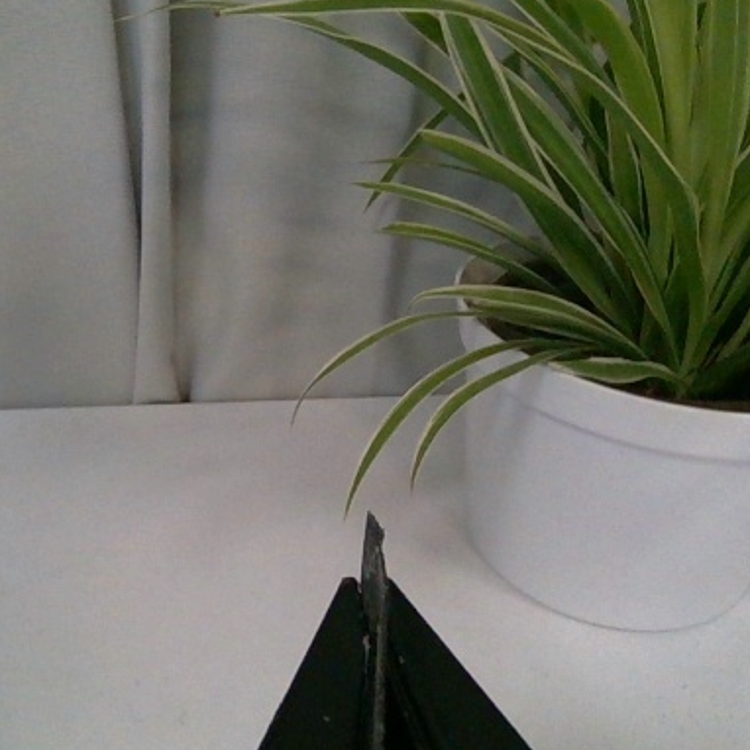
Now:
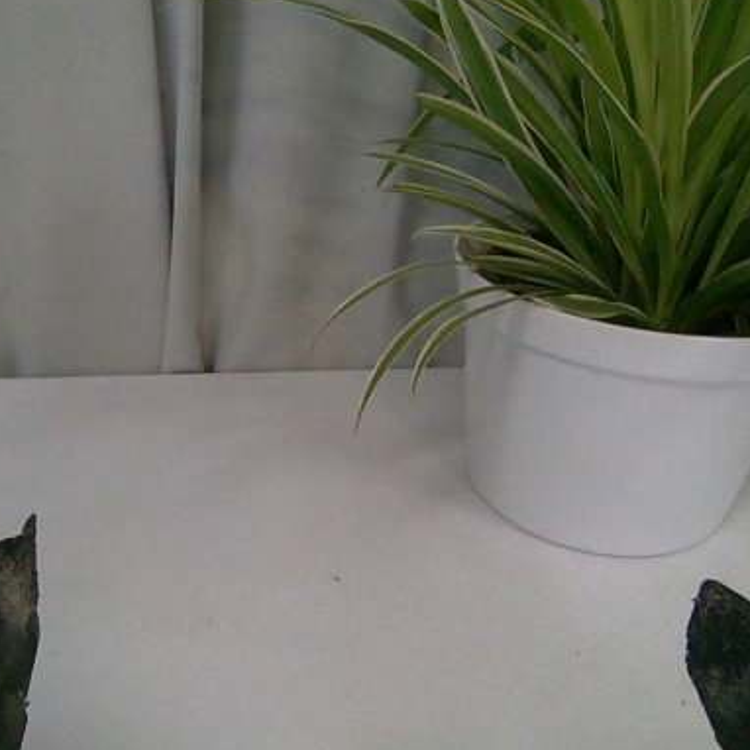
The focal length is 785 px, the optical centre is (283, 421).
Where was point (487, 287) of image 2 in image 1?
[498, 345]
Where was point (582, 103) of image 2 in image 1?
[605, 129]
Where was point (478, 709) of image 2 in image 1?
out of view
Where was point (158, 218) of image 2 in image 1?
[124, 241]
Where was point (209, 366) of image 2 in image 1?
[184, 395]
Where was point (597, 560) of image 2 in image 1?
[612, 634]
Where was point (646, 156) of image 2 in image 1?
[683, 197]
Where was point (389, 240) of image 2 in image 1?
[381, 262]
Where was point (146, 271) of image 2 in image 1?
[112, 298]
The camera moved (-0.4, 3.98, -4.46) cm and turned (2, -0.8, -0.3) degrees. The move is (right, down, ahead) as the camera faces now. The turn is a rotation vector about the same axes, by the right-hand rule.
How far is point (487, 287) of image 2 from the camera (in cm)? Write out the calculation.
Match in image 1: (498, 345)
Lens distortion: small
With the camera's turn undone = (498, 345) rotated by (-2, 0.8, 0.3) degrees = (510, 373)
Parallax in y = 373 − 287 = 86 px
Pixels from centre = 373 − 421 = -48 px
Depth = (focal length × move down − pixels from centre × move ahead) ÷ parallax = (785 × 3.98 − (-48) × (-4.46)) ÷ 86 = (3124.3 − 214.08) ÷ 86 = 2910.22 ÷ 86 = 33.8 cm
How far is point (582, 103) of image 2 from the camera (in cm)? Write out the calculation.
Match in image 1: (605, 129)
Lens distortion: small
With the camera's turn undone = (605, 129) rotated by (-2, 0.8, 0.3) degrees = (615, 160)
Parallax in y = 160 − 103 = 57 px
Pixels from centre = 160 − 421 = -261 px
Depth = (focal length × move down − pixels from centre × move ahead) ÷ parallax = (785 × 3.98 − (-261) × (-4.46)) ÷ 57 = (3124.3 − 1164.06) ÷ 57 = 1960.24 ÷ 57 = 34.4 cm
